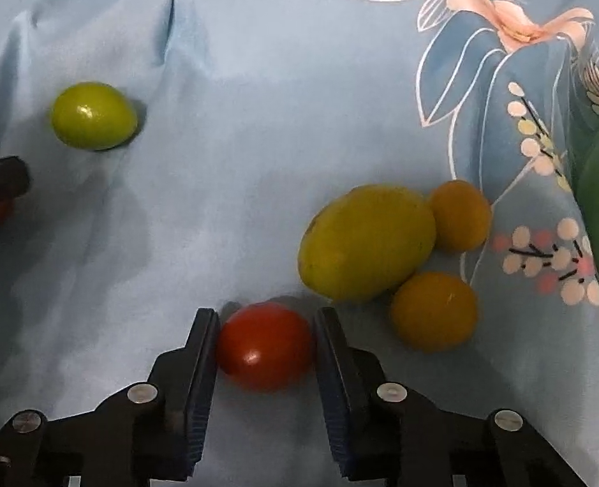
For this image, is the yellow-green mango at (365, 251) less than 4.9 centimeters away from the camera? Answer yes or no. No
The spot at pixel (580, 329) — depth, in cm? Approx. 9.2 centimeters
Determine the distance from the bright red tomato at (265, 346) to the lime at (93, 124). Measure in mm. Approx. 124 millimeters
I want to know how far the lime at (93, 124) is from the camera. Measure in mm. Approx. 152 millimeters
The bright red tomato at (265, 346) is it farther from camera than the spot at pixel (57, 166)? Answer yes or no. No
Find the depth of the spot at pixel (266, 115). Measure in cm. Approx. 17.2 centimeters
